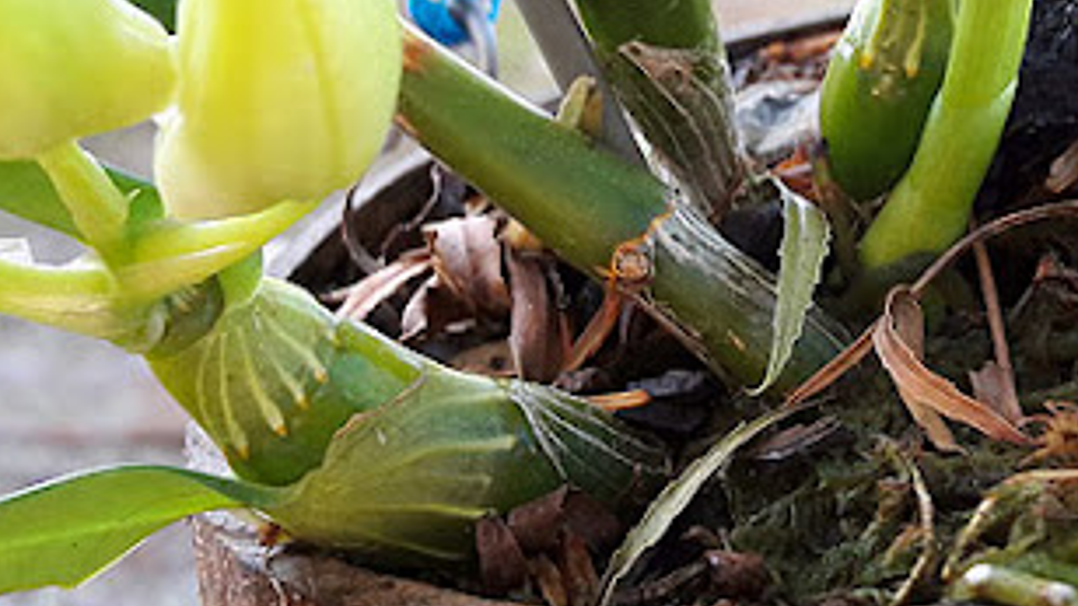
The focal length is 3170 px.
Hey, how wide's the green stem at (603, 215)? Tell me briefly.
Something like 1.0 centimeters.
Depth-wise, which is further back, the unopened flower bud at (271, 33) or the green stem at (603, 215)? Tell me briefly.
The green stem.
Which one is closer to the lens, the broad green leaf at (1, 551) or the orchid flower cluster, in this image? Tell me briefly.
Looks like the orchid flower cluster.
